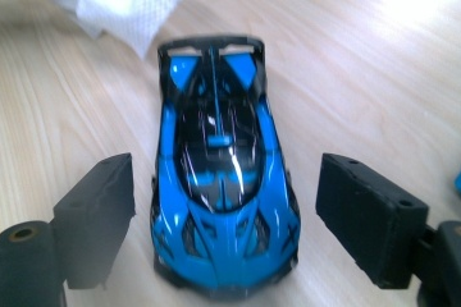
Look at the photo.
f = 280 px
> Along the viewing direction, how far away is the blue toy car seen at [226, 218]? Round it. Tell me briefly.
About 12 centimeters.
> What is the depth value of the wipe seen at [131, 19]? Round it. Tell me briefly.
Maybe 19 centimeters.
> In the real world, how wide is the blue toy car seen at [226, 218]? Round it. Answer in a sentence.
It's about 6 centimeters across.
